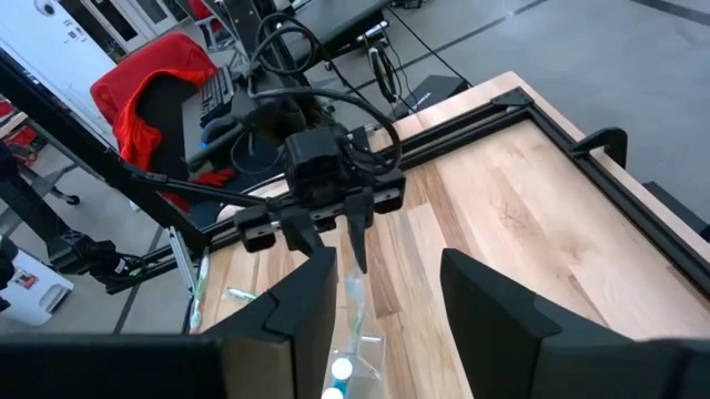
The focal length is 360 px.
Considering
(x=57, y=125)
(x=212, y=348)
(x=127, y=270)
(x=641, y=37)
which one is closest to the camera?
(x=212, y=348)

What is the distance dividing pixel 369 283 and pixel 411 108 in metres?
1.524

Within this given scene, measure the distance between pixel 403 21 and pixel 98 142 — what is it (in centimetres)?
348.8

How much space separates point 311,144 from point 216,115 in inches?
36.17

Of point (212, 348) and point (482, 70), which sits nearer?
point (212, 348)

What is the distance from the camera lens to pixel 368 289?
56.1cm

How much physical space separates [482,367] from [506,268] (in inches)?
17.70

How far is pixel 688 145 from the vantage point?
56.20 inches

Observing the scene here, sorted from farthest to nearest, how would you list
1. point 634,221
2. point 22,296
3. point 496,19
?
1. point 496,19
2. point 22,296
3. point 634,221

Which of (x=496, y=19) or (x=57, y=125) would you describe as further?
(x=496, y=19)

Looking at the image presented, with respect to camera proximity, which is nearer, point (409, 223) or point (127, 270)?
point (409, 223)

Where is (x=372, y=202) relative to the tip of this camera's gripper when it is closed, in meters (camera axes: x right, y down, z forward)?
(0.007, -0.017, 0.265)

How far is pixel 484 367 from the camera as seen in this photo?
3.05 inches

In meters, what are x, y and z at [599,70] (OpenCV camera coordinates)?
(1.327, -0.709, 1.937)

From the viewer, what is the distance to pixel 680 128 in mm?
1496

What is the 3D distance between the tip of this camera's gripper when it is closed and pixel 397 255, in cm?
48.1

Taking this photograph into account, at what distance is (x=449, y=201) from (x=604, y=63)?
1.961 m

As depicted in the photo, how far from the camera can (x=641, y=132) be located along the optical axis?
1.559 meters

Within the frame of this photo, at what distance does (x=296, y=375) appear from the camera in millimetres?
64

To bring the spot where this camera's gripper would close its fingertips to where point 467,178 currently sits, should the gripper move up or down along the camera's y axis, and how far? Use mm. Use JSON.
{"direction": "up", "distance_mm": 57}

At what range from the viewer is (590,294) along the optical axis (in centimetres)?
42.2

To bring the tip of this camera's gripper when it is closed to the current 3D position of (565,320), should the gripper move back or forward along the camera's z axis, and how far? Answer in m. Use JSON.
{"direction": "back", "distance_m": 0.046}

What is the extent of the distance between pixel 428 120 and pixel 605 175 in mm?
371

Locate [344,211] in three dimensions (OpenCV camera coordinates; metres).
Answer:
(-0.011, 0.011, 0.374)

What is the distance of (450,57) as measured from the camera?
8.875ft

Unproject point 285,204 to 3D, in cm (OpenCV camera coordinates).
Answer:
(-7.1, 0.4, 36.7)

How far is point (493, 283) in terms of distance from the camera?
3.15 inches
